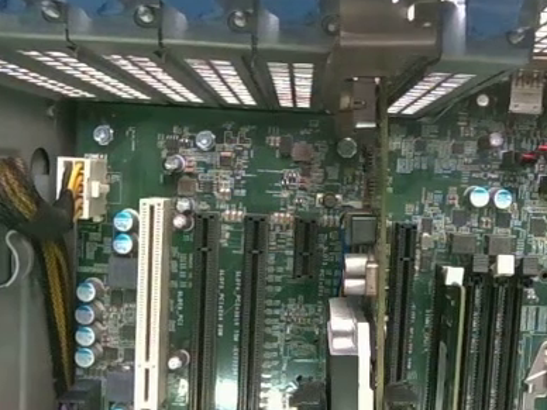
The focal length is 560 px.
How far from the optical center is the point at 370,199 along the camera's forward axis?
0.233 metres

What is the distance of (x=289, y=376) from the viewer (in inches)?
9.37

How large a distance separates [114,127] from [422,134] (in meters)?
0.129

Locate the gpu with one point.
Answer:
(353, 358)

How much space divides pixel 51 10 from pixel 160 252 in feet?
0.390

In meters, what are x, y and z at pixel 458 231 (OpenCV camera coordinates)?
(0.079, 0.011, 0.231)

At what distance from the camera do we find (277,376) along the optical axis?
23.8 cm

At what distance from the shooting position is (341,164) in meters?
0.234

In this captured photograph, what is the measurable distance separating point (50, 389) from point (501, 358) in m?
0.191

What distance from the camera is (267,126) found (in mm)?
235

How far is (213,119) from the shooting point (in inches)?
9.29

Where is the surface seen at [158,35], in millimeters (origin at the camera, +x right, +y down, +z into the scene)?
(-25, -38, 127)

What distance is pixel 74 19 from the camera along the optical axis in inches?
4.97

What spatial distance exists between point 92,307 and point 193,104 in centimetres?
9.4

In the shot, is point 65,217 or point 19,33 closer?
point 19,33

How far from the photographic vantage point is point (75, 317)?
0.774 ft

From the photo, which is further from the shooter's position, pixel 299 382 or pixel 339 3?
pixel 299 382

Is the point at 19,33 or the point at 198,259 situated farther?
the point at 198,259

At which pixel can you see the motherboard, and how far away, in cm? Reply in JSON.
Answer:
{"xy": [254, 168], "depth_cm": 23.6}
